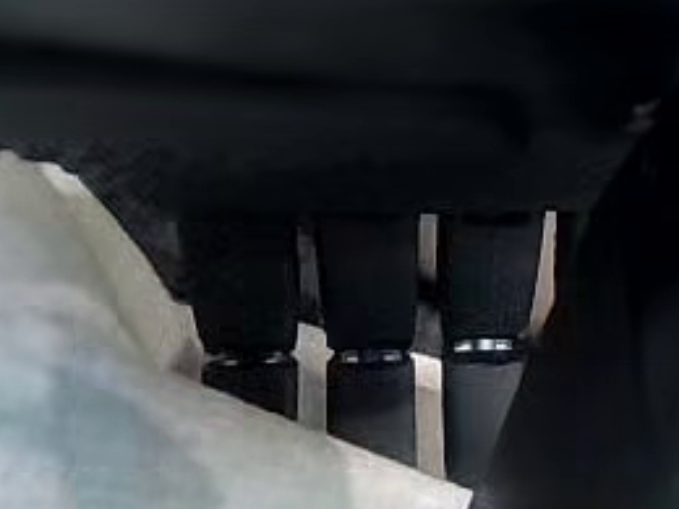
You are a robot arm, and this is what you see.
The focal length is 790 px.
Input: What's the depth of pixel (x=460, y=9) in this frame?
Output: 61 mm
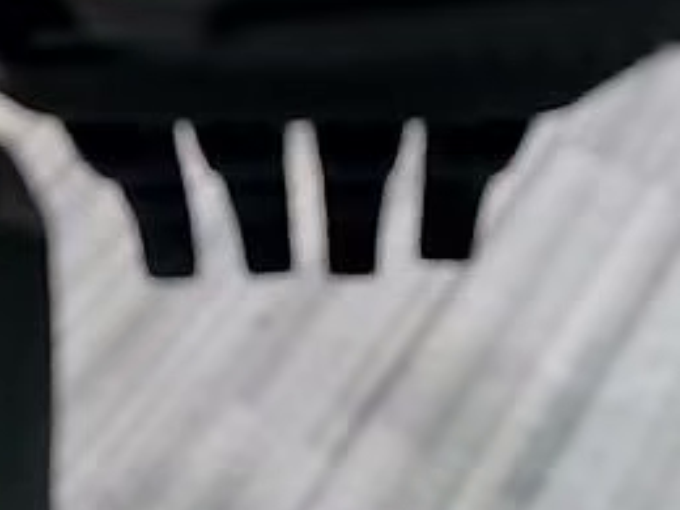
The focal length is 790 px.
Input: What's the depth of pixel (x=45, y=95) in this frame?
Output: 60 mm
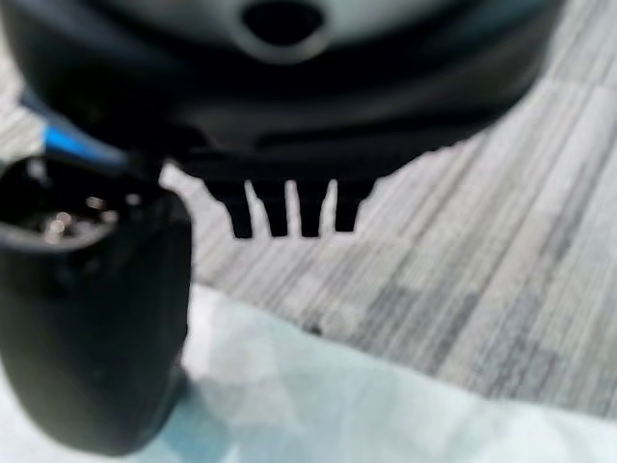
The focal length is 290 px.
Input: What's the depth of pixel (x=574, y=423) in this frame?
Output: 150 mm
